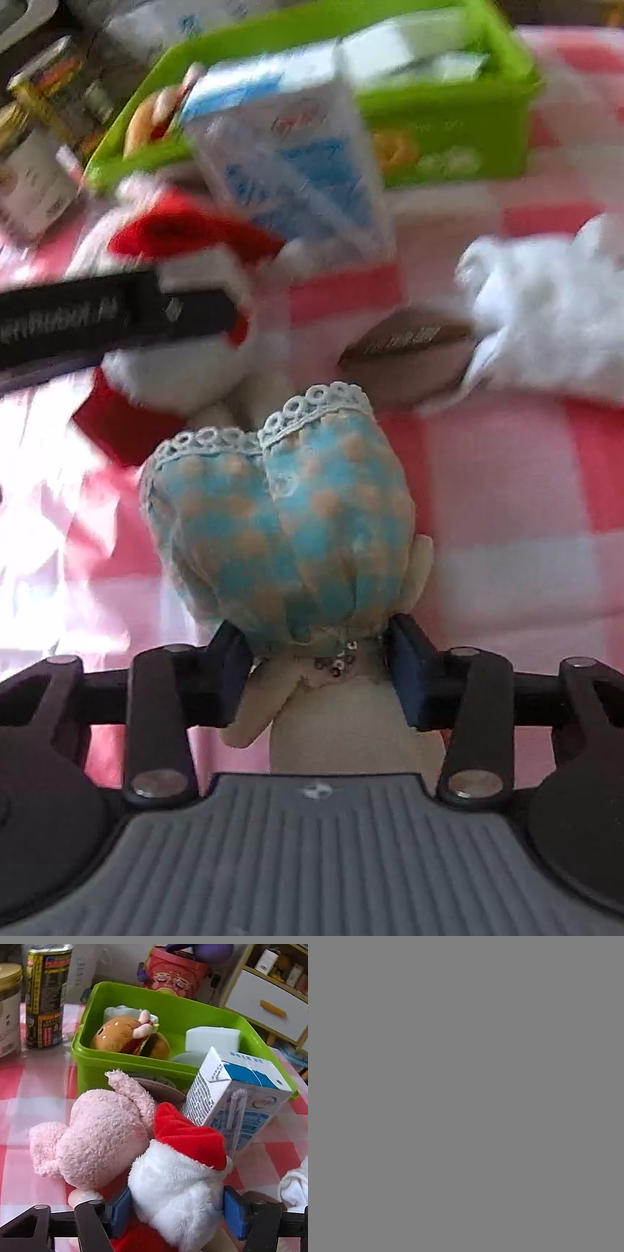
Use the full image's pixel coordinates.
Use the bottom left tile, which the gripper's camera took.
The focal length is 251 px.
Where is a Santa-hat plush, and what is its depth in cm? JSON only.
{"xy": [180, 1175], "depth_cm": 12.4}
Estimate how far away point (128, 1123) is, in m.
0.164
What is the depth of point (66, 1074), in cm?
25.4
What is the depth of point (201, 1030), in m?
0.307
